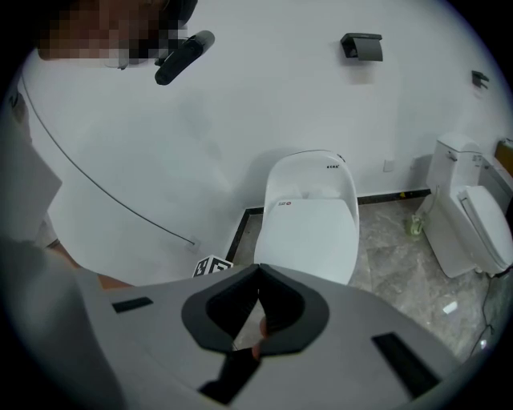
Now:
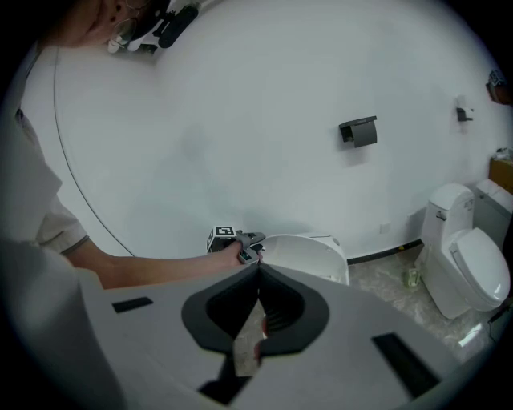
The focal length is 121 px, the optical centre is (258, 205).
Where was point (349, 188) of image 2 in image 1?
[353, 109]
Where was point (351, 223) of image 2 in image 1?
[354, 152]
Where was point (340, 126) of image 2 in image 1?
[341, 40]
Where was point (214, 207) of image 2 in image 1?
[198, 140]
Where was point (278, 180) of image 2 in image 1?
[271, 95]
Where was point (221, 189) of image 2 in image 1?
[205, 114]
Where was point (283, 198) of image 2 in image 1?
[277, 118]
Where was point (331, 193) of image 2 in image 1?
[333, 112]
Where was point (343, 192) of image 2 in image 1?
[346, 113]
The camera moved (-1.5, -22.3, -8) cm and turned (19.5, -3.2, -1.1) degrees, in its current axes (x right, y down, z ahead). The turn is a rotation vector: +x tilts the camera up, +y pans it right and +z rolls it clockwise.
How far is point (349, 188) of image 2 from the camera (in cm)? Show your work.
In image 1: (353, 109)
Lens distortion: too large to triangulate
Depth ≈ 63.0 cm
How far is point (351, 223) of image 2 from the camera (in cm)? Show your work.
In image 1: (354, 152)
Lens distortion: too large to triangulate
Depth ≈ 71.5 cm
